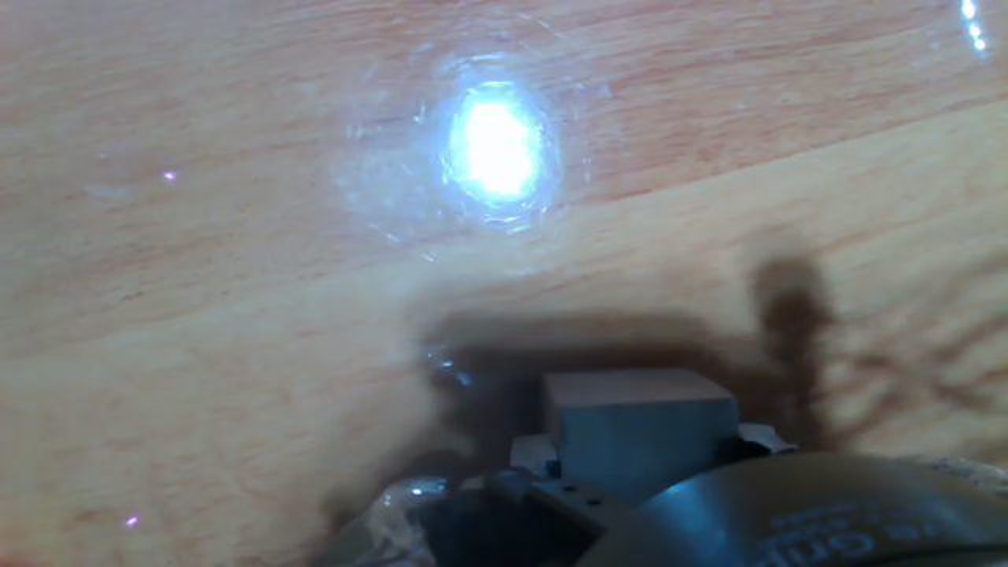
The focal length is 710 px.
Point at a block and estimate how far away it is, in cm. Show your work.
Position in the image: (641, 424)
Endpoints: (551, 440), (737, 434)
Apparent span = √((737 − 551)² + (440 − 434)²) = 186 px
Real span ≈ 4.6 cm
Depth = focal length × real span ÷ apparent span = 710 × 4.6 ÷ 186 = 17.6 cm
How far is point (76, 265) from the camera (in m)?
0.227
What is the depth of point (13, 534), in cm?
23.1
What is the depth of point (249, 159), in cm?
22.9
